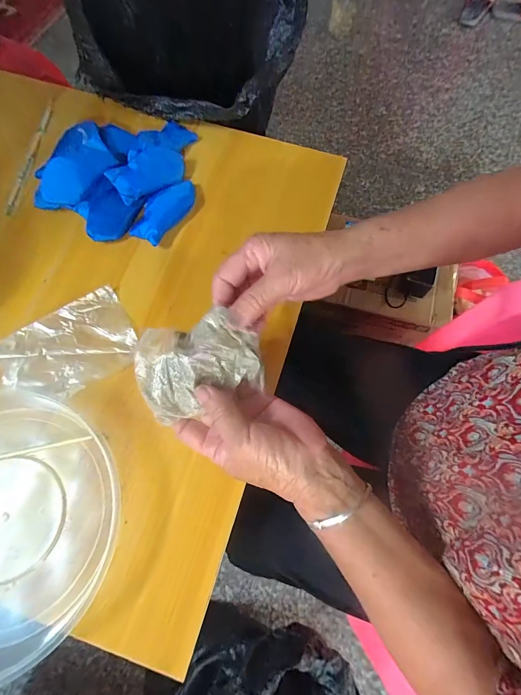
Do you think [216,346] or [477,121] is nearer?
[216,346]

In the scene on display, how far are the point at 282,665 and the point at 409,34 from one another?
195.0cm

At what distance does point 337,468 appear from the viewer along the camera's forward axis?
0.875 ft

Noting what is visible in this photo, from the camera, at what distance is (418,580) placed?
249 mm

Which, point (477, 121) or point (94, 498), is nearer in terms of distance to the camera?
point (94, 498)

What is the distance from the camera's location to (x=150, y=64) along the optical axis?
24.49 inches

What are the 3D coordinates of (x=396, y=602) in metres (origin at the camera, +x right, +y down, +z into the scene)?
(0.097, 0.183, 0.242)

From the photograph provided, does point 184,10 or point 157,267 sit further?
point 184,10

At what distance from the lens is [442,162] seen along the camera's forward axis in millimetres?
1106

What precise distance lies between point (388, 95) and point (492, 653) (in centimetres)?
151.6

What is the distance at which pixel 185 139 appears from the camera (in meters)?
0.463

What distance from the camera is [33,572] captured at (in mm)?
307

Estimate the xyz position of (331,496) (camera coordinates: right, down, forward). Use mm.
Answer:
(54, 113, 256)

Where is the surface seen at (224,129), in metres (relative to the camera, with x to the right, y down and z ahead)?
(-0.050, -0.304, 0.472)

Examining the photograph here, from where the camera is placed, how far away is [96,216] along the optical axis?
1.354ft

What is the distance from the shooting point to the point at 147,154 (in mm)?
417

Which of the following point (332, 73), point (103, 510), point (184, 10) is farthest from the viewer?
point (332, 73)

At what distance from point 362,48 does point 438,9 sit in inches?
15.55

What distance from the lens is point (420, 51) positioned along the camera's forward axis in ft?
4.214

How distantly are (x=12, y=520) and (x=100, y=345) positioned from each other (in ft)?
0.608

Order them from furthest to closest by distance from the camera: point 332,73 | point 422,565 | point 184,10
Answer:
point 332,73 > point 184,10 > point 422,565

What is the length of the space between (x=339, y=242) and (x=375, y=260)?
0.130ft

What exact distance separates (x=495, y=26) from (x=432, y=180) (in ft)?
2.589
